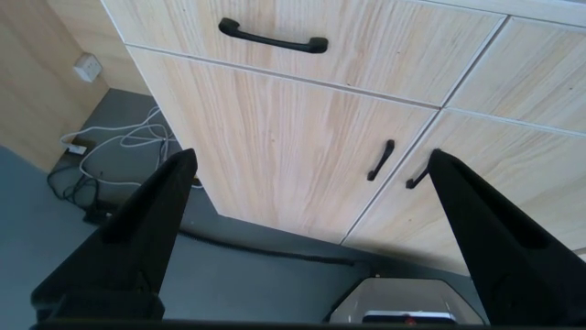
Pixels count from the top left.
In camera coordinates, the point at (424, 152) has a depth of 47.8 centimeters.
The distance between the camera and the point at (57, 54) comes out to 104.9 centimeters.
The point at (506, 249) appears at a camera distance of 8.4 centimeters.
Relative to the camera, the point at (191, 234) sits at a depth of 104.7 centimeters.
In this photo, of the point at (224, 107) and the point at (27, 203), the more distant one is the point at (27, 203).
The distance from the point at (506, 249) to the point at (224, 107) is 46.4 centimeters.
